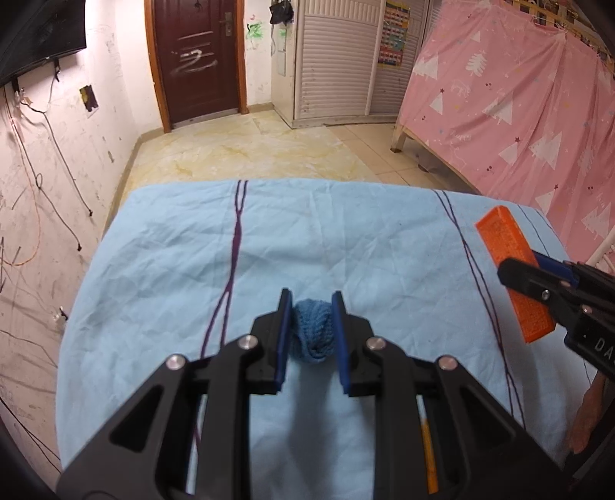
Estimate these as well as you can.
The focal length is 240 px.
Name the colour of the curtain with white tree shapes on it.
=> Pink
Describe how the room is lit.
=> Bright and fairly even
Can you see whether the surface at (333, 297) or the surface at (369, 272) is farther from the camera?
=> I'd go with the surface at (369, 272).
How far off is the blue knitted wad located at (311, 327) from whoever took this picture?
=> Roughly 112 millimetres.
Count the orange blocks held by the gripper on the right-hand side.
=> There is one orange block held there.
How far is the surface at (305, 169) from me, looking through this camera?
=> 1511 millimetres, roughly.
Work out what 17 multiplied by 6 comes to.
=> 17 multiplied by 6 is 102.
